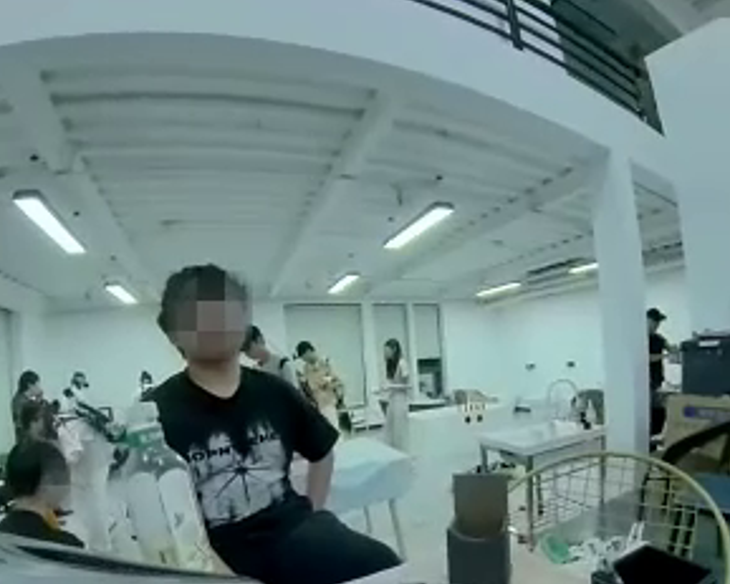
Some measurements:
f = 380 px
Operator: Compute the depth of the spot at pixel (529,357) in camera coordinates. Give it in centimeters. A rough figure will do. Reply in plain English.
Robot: Measured from the camera, the spot at pixel (529,357) is 498 cm away.
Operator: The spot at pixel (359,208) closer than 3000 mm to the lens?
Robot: nope
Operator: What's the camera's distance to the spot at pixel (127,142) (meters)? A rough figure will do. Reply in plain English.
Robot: The spot at pixel (127,142) has a depth from the camera of 2.36 m.
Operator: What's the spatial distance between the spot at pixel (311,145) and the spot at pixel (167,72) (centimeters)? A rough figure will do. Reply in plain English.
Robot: The actual distance between the spot at pixel (311,145) and the spot at pixel (167,72) is close to 110 cm.
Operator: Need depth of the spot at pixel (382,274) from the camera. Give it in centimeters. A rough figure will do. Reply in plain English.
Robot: The depth of the spot at pixel (382,274) is 515 cm.
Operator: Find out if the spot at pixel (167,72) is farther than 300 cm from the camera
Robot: nope
